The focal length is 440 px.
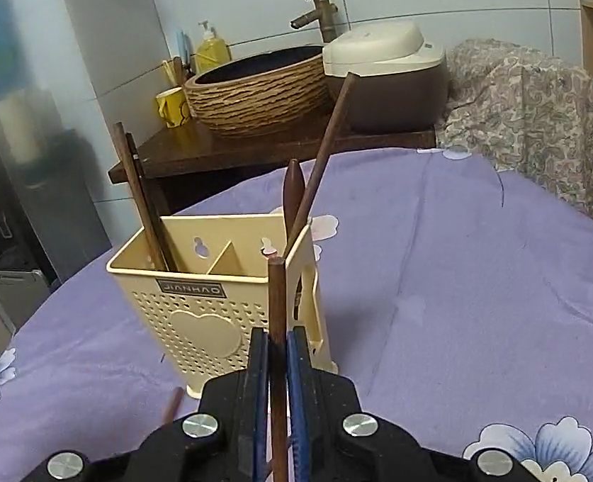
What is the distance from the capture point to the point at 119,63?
106.2cm

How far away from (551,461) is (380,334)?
0.639 ft

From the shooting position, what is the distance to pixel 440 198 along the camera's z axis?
1.773ft

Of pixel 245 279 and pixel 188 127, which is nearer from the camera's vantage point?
pixel 245 279

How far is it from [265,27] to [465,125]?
2.332 feet

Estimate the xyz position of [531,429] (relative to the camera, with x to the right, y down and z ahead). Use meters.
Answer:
(0.176, 0.141, 0.269)

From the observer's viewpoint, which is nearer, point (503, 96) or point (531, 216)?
point (531, 216)

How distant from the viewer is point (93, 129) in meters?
1.04

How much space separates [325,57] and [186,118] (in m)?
0.60

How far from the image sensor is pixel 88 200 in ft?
3.83

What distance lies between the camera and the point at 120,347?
449mm

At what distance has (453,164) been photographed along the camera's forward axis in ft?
1.94

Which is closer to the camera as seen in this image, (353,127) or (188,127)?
(353,127)

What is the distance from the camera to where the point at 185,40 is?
1.23m

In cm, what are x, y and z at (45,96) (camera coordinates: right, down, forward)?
(-68.4, -39.4, 100.6)

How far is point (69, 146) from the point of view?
987 millimetres

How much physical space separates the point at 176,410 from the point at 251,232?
182mm

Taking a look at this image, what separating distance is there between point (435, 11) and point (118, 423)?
3.885ft

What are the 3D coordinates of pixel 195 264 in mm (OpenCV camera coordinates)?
(-83, 19, 354)

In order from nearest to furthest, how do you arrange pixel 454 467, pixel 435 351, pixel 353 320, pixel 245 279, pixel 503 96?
pixel 454 467 < pixel 245 279 < pixel 435 351 < pixel 353 320 < pixel 503 96

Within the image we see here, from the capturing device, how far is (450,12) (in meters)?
1.03

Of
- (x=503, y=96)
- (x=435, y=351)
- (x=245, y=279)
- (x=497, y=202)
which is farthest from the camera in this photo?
(x=503, y=96)

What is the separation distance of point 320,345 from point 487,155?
593 mm
